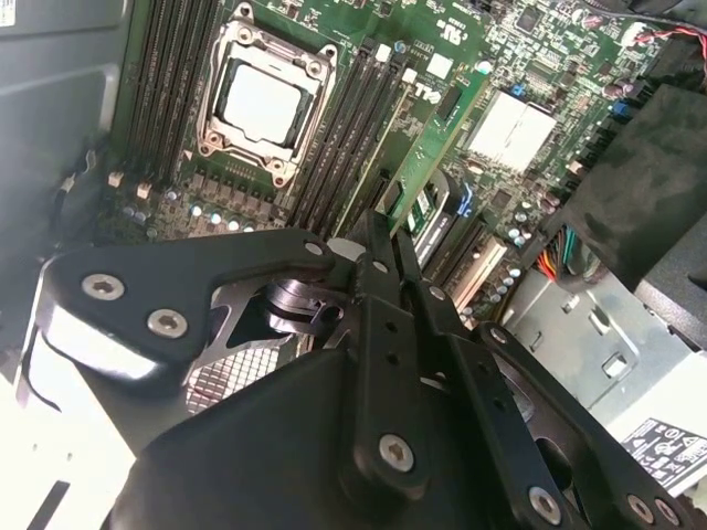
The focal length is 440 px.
Comparing the spot at (268, 139) and the spot at (93, 60), the more distant object is the spot at (268, 139).
The camera's distance to the spot at (621, 179) comes out to 10in.
In camera coordinates, the spot at (611, 52) has a depth of 11in.
The estimated depth of the spot at (647, 74) from the camera is 11in.
